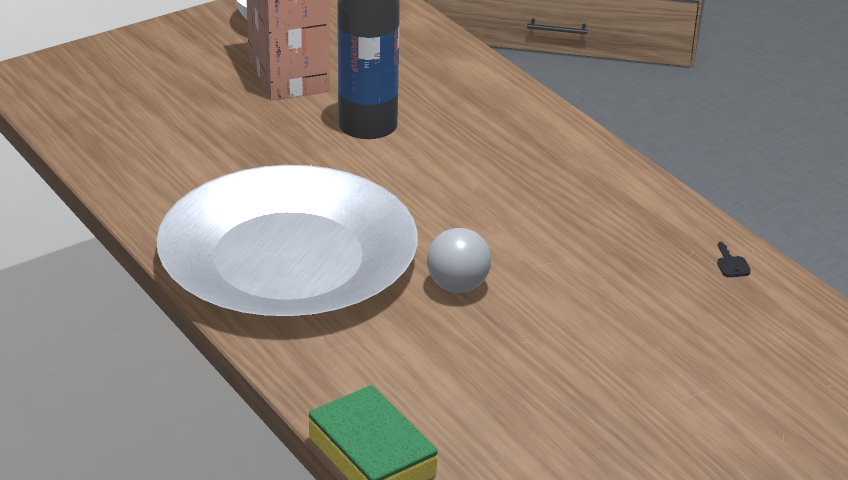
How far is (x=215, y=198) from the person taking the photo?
5.355 ft

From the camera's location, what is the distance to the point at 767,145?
3536mm

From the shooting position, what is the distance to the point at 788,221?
3.319 meters

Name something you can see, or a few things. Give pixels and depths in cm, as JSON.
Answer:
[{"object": "ball", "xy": [459, 260], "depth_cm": 151.5}, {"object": "plate", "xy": [287, 240], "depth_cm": 160.3}]

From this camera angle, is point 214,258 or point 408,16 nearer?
point 214,258

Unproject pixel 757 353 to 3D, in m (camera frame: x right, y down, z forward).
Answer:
(0.283, 0.096, 1.493)

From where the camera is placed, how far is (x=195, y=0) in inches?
82.08

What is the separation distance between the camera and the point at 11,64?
1.857m

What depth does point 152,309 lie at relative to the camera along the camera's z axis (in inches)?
90.19

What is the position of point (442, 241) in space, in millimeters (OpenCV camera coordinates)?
(16, 1, 1526)

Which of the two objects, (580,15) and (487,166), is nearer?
(487,166)

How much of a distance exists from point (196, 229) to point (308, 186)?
120 mm

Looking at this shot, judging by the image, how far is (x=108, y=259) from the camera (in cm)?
220.6

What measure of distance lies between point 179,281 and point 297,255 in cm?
12.1

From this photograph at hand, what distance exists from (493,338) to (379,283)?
112mm

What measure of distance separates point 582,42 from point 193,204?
226.9 cm

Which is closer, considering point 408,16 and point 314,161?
point 314,161

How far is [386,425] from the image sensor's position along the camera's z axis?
1365 mm
